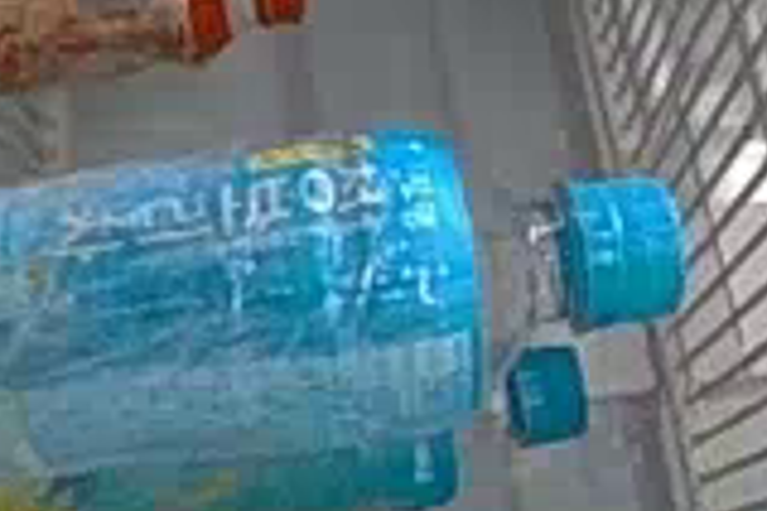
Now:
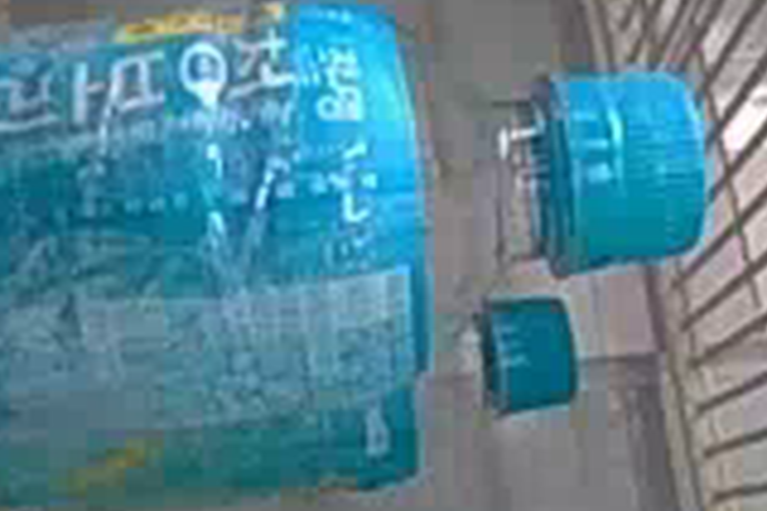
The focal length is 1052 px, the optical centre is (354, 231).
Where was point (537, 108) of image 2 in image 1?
[558, 209]
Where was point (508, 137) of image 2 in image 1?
[537, 231]
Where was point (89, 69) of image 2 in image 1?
[231, 191]
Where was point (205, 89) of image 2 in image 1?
[320, 205]
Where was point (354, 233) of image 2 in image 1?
[431, 307]
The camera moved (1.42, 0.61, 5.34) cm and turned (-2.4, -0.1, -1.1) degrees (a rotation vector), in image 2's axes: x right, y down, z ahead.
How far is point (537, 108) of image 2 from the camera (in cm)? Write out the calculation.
Same point in image 1: (558, 209)
Lens distortion: small
With the camera's turn undone = (558, 209) rotated by (2.4, 0.1, 1.1) degrees = (561, 169)
Parallax in y = 169 - 108 = 61 px
Pixels from centre = 169 - 231 = -62 px
Depth = (focal length * move down - pixels from centre * move ahead) / parallax = (1052 * 0.61 - (-62) * 5.34) / 61 = (641.72 - (-331.08)) / 61 = 972.8 / 61 = 15.9 cm
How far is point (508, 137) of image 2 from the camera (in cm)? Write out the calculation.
Same point in image 1: (537, 231)
Lens distortion: small
With the camera's turn undone = (537, 231) rotated by (2.4, 0.1, 1.1) degrees = (539, 190)
Parallax in y = 190 - 137 = 53 px
Pixels from centre = 190 - 231 = -41 px
Depth = (focal length * move down - pixels from centre * move ahead) / parallax = (1052 * 0.61 - (-41) * 5.34) / 53 = (641.72 - (-218.94)) / 53 = 860.66 / 53 = 16.2 cm
